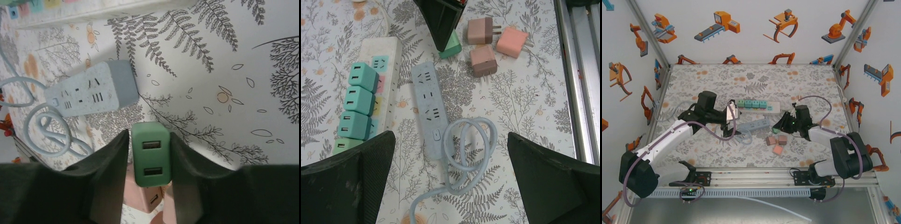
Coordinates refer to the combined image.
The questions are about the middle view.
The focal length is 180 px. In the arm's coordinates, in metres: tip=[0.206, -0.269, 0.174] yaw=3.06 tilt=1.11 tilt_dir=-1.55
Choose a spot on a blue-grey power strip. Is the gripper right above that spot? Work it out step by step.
Blue-grey power strip: at (427, 107)
Where the gripper would land: (471, 146)
Gap right in the picture: about -0.070 m
Gap up in the picture: about 0.063 m
Picture right, in the arm's axes = (cos(yaw), sin(yaw)) = (cos(3.06), sin(3.06)) = (-0.997, 0.082)
Picture up, in the arm's axes = (-sin(yaw), cos(yaw)) = (-0.082, -0.997)
Move = gap right * picture right + gap up * picture up = -0.070 * (-0.997, 0.082) + 0.063 * (-0.082, -0.997) = (0.065, -0.069) m
Goal = tip + move = (0.206, -0.269) + (0.065, -0.069) = (0.271, -0.338) m
Length of the move = sqrt(0.065^2 + (-0.069)^2) = 0.095 m
Lined up (within 0.02 m)? 0.095 >= 0.02, so no
